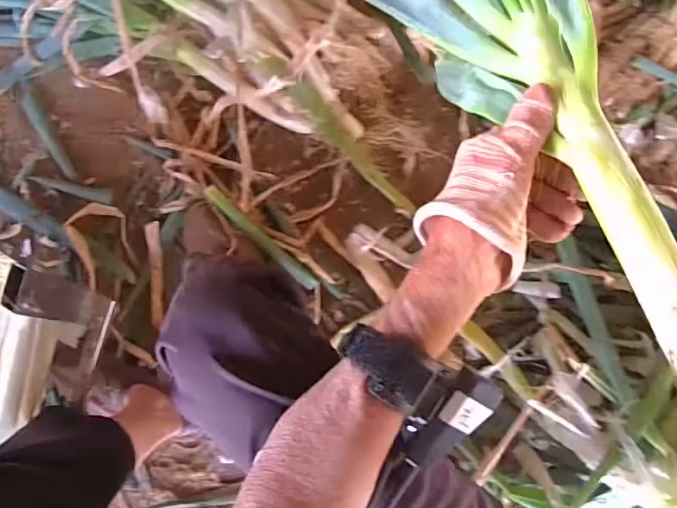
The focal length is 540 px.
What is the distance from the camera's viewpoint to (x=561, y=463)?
681 millimetres

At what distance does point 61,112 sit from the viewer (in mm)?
765

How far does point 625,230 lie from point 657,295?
4.1 cm

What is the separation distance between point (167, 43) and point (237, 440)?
0.622m

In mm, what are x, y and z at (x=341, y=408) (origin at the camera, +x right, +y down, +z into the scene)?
(-1, 82, 278)

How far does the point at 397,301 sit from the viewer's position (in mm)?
291

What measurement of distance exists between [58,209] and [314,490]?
0.672 metres

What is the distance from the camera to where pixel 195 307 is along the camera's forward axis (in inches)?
12.07

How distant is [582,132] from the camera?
281 millimetres

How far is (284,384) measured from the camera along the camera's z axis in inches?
12.85

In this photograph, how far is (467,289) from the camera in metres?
0.290

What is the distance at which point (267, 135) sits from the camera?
0.780 m

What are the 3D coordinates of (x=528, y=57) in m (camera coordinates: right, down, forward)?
(0.119, -0.131, 0.318)

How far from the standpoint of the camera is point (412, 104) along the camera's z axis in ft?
2.555

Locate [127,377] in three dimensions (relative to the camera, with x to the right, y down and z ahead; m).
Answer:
(-0.295, 0.158, 0.671)

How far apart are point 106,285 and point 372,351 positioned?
593 millimetres

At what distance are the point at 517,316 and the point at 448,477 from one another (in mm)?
444
